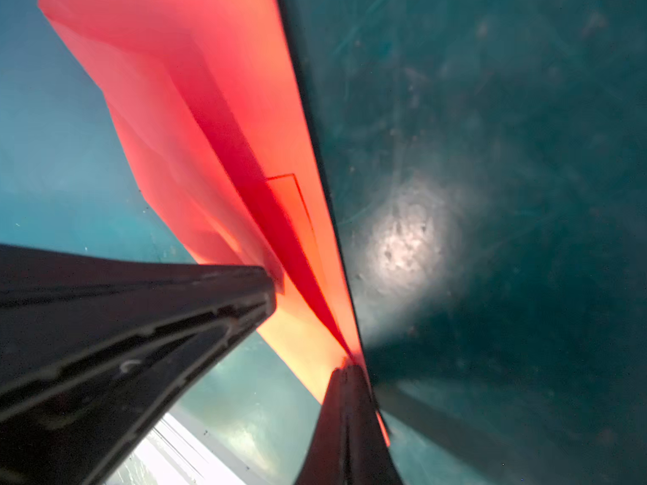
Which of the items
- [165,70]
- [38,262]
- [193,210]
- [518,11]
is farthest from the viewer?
[193,210]

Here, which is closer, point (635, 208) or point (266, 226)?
point (635, 208)

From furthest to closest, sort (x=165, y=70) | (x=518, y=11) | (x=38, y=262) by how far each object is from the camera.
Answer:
(x=165, y=70), (x=38, y=262), (x=518, y=11)

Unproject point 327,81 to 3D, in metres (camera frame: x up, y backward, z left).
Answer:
(0.036, -0.065, -0.001)

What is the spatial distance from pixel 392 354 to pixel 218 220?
0.073m

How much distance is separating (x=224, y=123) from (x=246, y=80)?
1.5 cm

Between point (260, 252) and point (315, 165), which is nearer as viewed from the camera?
point (315, 165)

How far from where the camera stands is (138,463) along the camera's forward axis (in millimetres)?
332

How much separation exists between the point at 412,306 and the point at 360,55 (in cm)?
5.7

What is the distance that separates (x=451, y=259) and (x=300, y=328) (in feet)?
0.188

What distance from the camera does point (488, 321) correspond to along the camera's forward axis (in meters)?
0.063

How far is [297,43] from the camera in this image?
0.215ft

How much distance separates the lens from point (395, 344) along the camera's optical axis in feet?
0.266

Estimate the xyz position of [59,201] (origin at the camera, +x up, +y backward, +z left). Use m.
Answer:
(0.026, -0.202, 0.178)

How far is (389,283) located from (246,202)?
1.93 inches

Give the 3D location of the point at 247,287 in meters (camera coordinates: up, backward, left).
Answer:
(-0.011, -0.081, 0.021)

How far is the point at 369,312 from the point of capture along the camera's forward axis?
82mm

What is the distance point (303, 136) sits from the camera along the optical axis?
0.235 feet

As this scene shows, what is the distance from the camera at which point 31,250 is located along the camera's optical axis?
0.215 feet

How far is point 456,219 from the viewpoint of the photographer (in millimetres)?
59

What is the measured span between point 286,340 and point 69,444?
59 mm

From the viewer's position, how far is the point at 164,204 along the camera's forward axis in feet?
0.406

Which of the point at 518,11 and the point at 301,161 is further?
the point at 301,161
